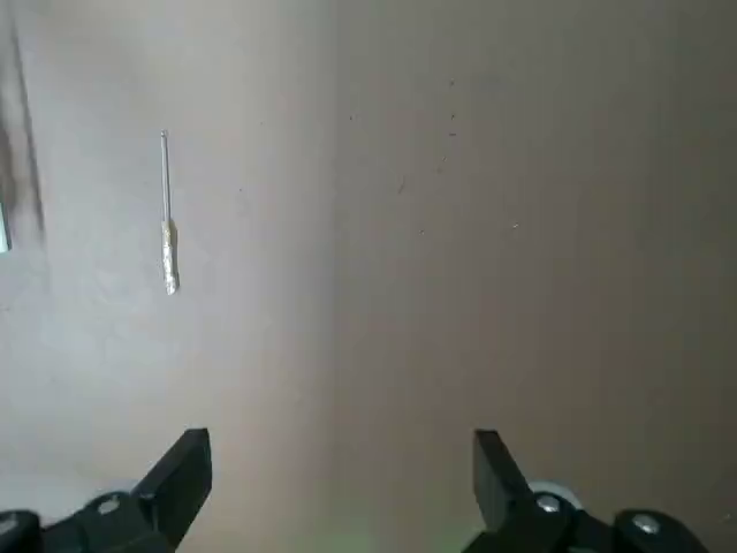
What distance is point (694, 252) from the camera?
545mm

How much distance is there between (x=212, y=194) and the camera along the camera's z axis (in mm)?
539

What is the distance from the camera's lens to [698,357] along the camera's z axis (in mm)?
574

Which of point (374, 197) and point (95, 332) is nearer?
point (374, 197)

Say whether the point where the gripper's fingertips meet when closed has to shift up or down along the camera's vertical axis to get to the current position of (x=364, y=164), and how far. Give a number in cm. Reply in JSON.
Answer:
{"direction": "up", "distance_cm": 19.0}

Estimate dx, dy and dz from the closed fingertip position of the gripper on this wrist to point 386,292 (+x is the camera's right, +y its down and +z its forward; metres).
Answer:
(0.029, -0.037, 0.407)

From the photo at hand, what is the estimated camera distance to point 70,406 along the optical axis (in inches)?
23.74

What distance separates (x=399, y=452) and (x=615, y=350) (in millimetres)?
315

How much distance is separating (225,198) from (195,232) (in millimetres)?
57

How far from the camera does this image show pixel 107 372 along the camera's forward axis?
592mm

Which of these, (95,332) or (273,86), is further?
(95,332)

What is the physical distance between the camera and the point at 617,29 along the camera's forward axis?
1.619 ft

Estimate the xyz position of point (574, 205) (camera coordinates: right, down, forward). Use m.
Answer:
(0.246, -0.088, 0.536)

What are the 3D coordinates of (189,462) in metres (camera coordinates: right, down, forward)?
(-0.050, 0.051, 0.123)

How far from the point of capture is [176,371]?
23.22 inches

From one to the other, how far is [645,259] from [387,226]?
1.057ft

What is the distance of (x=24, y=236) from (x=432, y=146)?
517mm

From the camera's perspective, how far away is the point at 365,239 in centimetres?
54.8

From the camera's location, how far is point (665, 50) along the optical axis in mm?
497

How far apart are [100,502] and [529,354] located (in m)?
0.552

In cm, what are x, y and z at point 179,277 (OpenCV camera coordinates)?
(-24.1, -0.2, 56.2)

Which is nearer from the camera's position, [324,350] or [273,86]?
[273,86]

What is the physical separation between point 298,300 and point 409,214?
175 mm

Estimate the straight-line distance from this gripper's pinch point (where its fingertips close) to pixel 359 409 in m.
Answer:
0.458

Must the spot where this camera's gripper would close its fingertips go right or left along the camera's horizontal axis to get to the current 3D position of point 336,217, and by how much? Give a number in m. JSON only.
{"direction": "left", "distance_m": 0.032}
